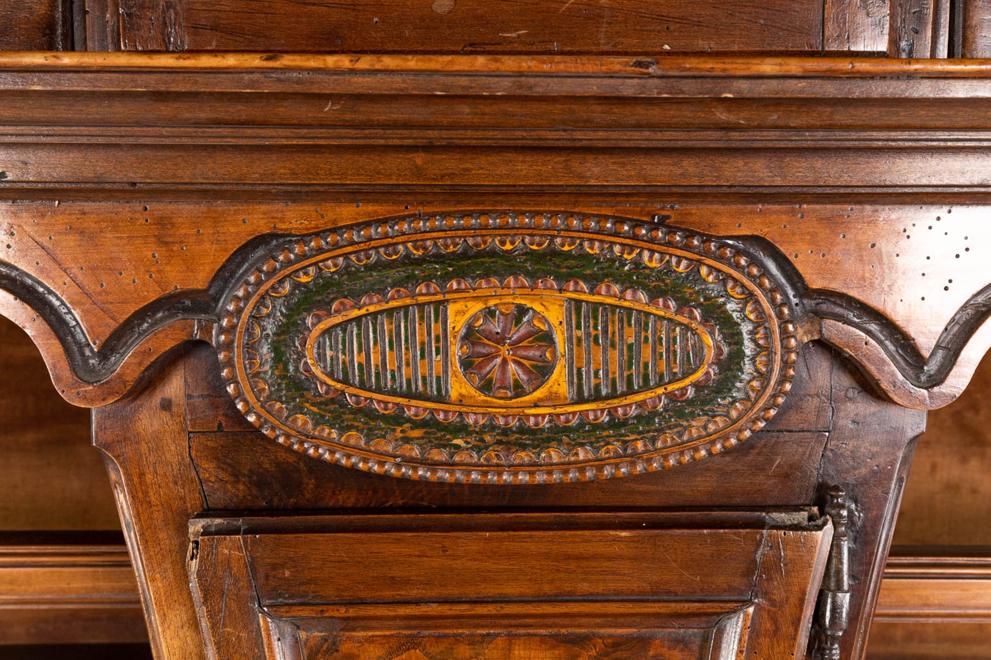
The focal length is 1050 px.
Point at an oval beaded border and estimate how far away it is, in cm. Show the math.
Location: (515, 223)
Edge pixels: (214, 333), (797, 349)
Span in pixels = √((797 - 214)² + (349 - 333)²) = 583 px
Real span ≈ 30.0 cm
Depth = focal length × real span / span in pixels = 1050 × 30.0 / 583 = 54.0 cm
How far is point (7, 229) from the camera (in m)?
0.53
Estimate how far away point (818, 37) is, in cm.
53.8
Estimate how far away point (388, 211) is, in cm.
53.4
